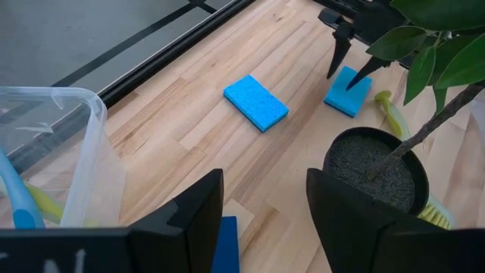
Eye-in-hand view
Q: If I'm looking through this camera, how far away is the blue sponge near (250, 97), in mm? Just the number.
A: 426
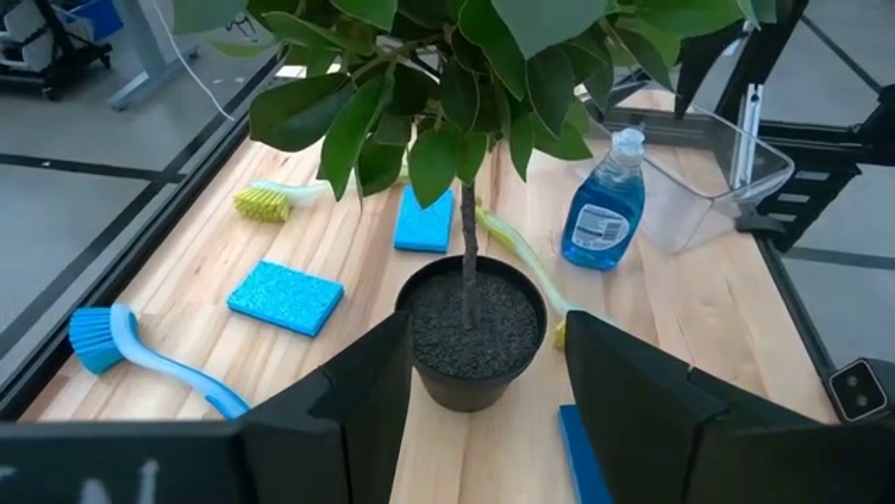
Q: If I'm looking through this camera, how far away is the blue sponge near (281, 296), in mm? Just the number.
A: 470
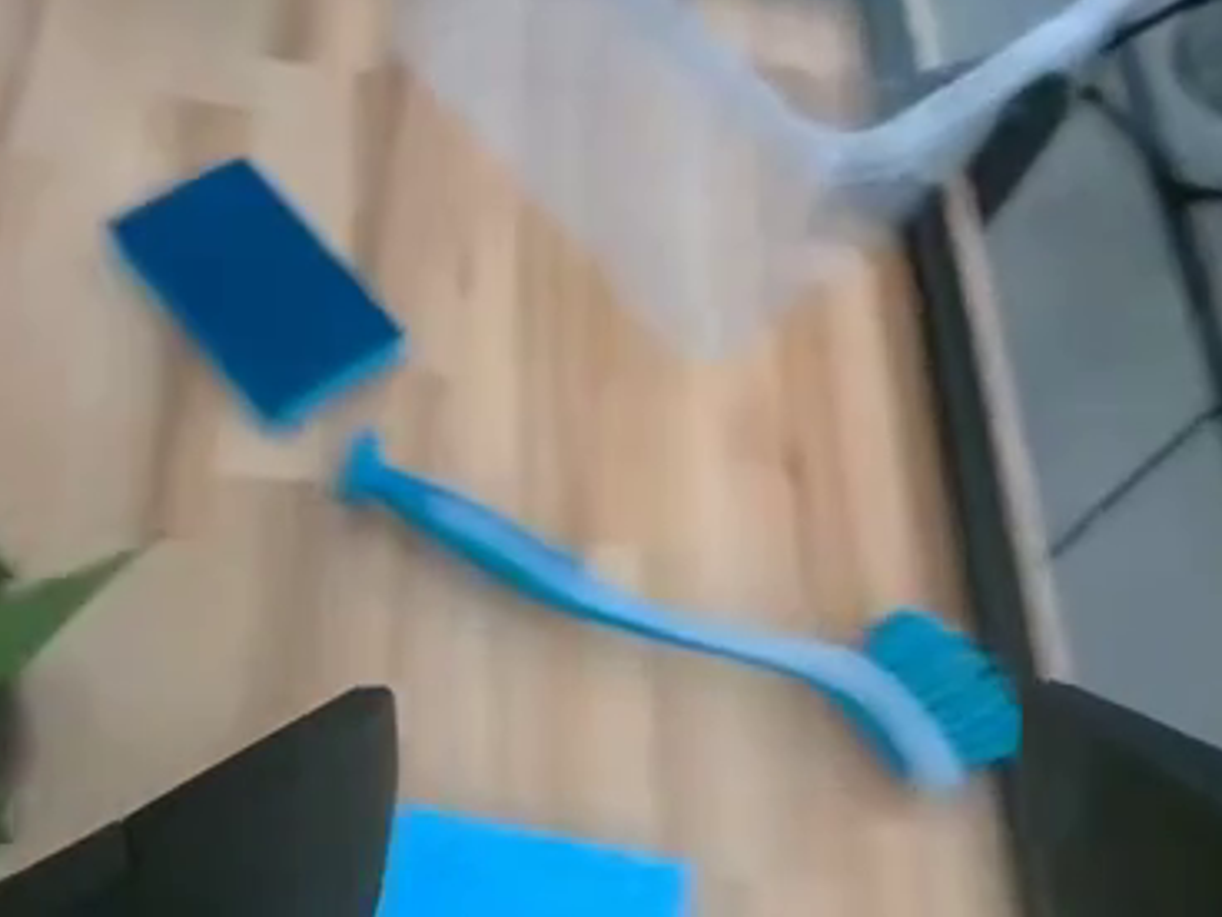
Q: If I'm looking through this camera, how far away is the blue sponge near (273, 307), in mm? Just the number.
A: 408
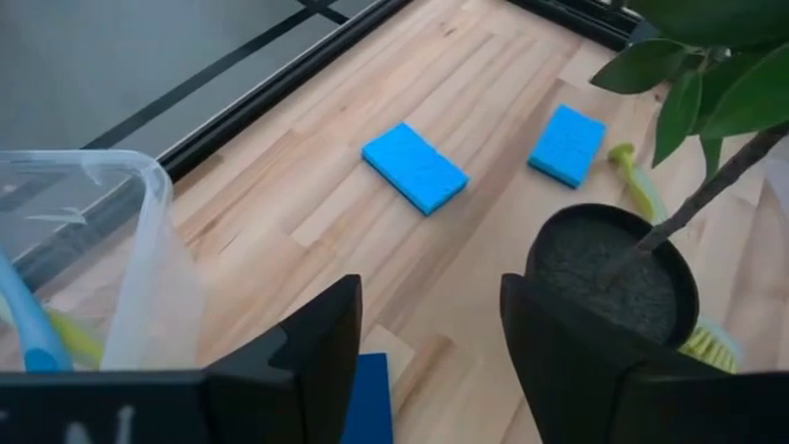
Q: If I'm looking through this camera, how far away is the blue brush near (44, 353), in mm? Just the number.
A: 240
